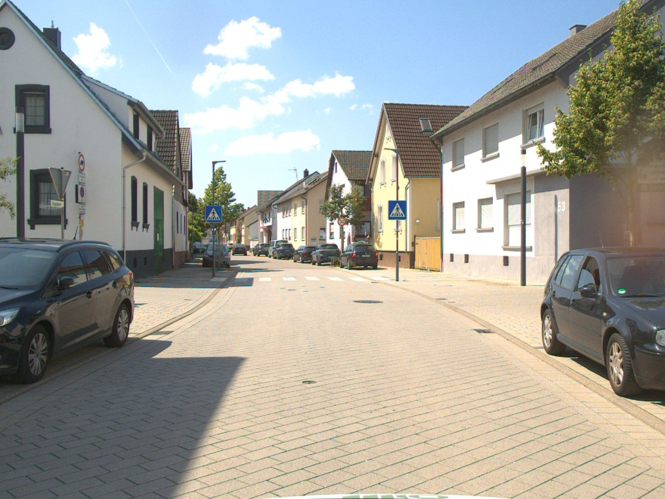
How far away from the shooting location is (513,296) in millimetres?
18106

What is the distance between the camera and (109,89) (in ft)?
81.8

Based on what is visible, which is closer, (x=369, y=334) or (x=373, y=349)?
(x=373, y=349)

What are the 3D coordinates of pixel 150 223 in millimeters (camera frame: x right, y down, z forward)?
(-8124, -1121, 30377)

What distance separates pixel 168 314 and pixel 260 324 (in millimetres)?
3051

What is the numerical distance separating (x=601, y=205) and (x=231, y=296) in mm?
12166

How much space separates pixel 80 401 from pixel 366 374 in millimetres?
3025

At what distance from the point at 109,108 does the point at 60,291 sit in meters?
18.3

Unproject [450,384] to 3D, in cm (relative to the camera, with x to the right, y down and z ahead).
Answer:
(127, 139, 716)

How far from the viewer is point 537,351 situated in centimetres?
952

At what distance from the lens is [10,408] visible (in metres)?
6.49

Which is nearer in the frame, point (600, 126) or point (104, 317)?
point (104, 317)

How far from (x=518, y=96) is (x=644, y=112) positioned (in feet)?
34.2

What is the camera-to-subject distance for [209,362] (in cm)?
878

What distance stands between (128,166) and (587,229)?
16433 millimetres

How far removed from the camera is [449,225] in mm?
33532

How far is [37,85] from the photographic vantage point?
2383cm

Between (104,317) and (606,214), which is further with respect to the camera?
(606,214)

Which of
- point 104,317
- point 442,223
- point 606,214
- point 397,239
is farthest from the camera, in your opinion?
point 397,239

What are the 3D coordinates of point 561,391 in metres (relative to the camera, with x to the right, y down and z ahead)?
(2.41, 1.42, 6.97)

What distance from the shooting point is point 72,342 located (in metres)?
8.35

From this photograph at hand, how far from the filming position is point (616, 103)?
575 inches

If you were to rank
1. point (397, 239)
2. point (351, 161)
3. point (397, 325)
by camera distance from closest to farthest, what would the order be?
point (397, 325)
point (397, 239)
point (351, 161)
